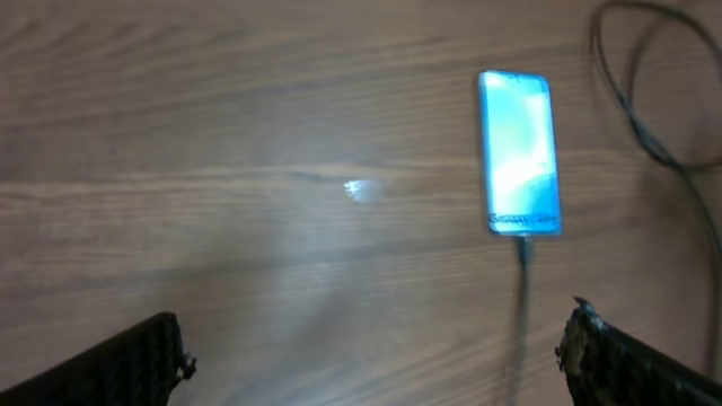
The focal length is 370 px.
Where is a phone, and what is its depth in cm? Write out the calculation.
Position in the image: (514, 94)
Edge pixels: (513, 73), (525, 235)
Apparent size = sqrt((525 - 513)^2 + (235 - 73)^2) = 162 px
True size: about 15.9 cm
Distance = focal length * true size / apparent size = 370 * 15.9 / 162 = 36.3 cm
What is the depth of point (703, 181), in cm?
41.7
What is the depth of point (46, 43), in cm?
26.9
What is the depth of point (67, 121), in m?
0.266
